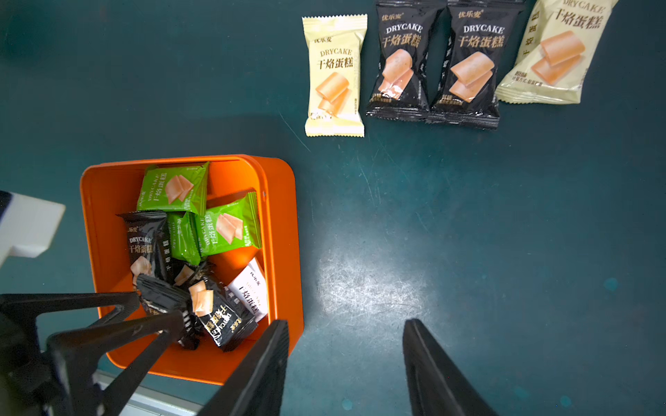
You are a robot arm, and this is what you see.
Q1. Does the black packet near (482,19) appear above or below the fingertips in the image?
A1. Above

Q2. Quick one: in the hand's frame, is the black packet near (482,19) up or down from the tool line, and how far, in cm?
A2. 12.7 cm up

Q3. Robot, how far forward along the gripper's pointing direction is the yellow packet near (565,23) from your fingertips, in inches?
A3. Approx. 5.5 in

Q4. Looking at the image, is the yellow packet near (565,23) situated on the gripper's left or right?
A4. Right

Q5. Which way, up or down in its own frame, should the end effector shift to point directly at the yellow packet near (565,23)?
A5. Up

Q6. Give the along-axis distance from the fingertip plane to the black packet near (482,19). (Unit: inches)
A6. Approx. 6.0 in

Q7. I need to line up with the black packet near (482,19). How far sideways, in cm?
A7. 10.9 cm to the right

